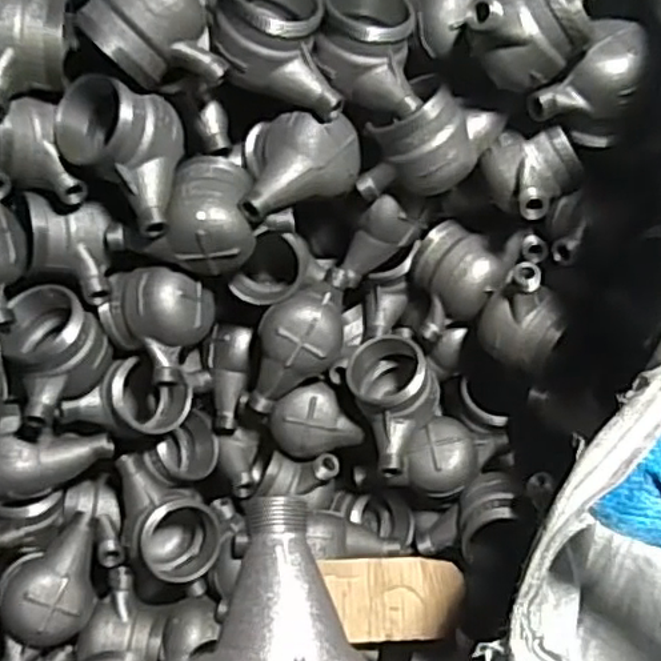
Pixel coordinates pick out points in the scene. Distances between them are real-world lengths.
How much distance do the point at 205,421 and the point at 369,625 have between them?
285 mm

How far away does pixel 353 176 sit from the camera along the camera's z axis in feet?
2.32

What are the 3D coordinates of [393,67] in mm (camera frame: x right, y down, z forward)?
(55, -218, 661)

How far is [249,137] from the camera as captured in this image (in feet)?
2.37

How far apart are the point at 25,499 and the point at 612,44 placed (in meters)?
0.66

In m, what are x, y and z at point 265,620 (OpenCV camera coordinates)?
(-0.023, 0.105, 0.280)

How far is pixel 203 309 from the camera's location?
73.2 cm

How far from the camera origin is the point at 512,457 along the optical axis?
79.8cm

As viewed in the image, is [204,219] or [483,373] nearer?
[204,219]

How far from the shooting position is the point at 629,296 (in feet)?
2.16

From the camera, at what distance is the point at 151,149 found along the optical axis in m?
0.66

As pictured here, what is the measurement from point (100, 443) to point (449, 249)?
38.5 cm

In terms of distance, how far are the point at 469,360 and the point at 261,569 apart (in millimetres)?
553

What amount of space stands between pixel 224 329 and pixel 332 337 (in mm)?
145

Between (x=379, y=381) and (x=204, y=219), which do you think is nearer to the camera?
(x=204, y=219)

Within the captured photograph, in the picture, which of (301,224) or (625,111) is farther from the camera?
(301,224)

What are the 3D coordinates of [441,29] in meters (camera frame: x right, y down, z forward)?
(0.096, -0.253, 0.669)

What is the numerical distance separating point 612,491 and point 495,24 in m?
0.35

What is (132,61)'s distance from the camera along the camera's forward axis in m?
0.63

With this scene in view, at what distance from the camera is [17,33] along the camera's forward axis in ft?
2.04

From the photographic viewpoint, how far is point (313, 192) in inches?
27.00
